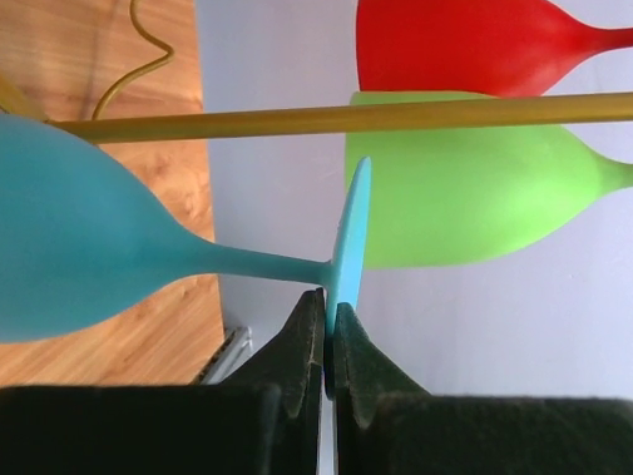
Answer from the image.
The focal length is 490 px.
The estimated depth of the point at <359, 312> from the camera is 60 cm.
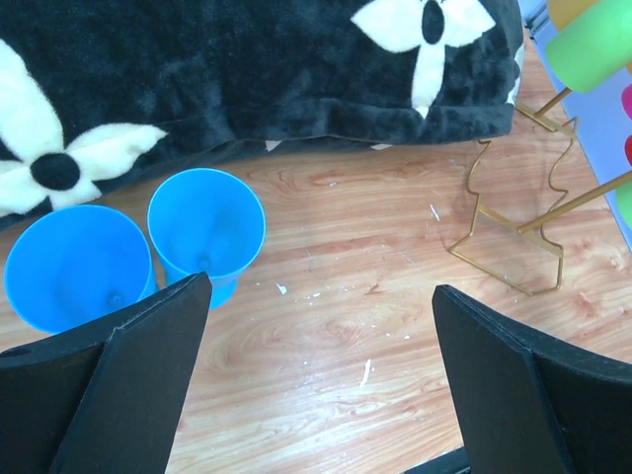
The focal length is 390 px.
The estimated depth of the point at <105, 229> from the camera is 28 cm.
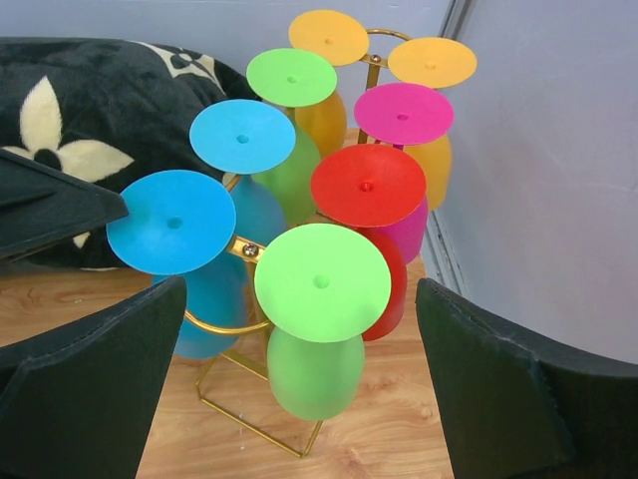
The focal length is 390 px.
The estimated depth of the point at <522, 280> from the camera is 51 cm.
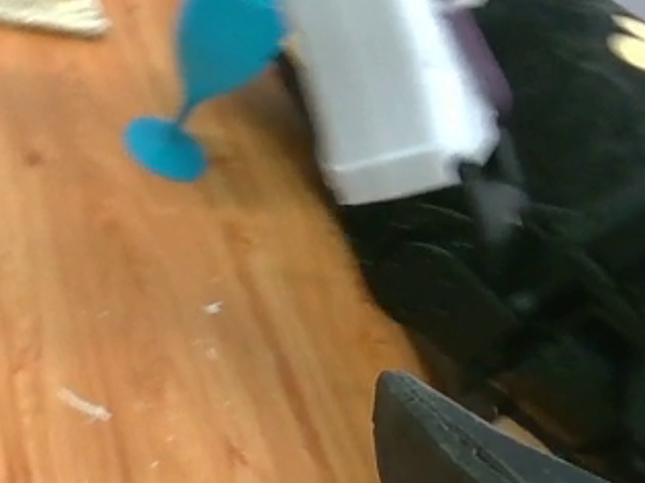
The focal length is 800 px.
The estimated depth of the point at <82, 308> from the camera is 50 cm.
